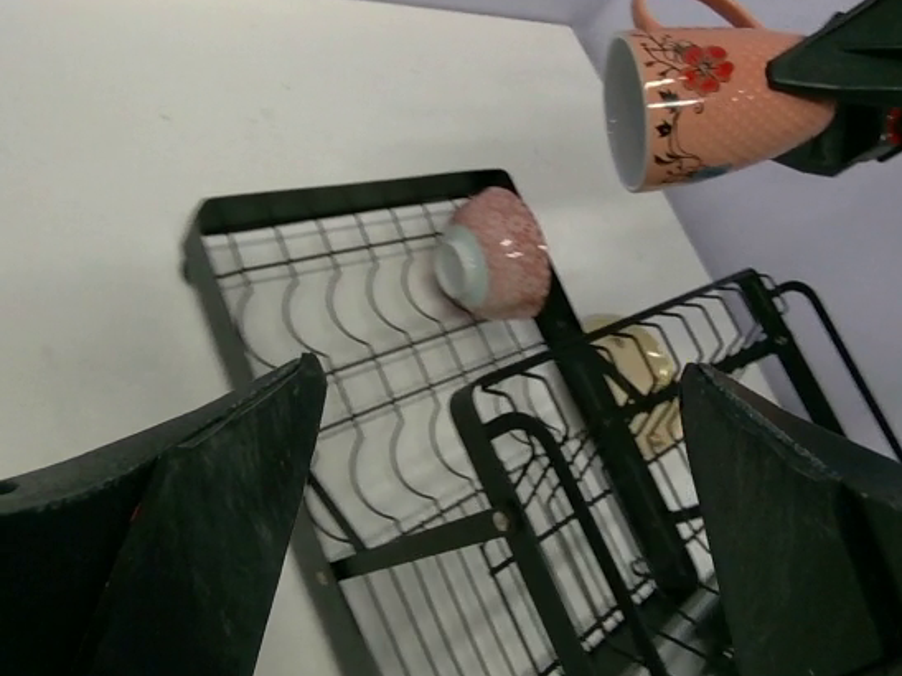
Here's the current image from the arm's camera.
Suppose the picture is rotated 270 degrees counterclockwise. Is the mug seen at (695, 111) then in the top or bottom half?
bottom
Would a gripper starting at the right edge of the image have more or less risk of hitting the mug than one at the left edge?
more
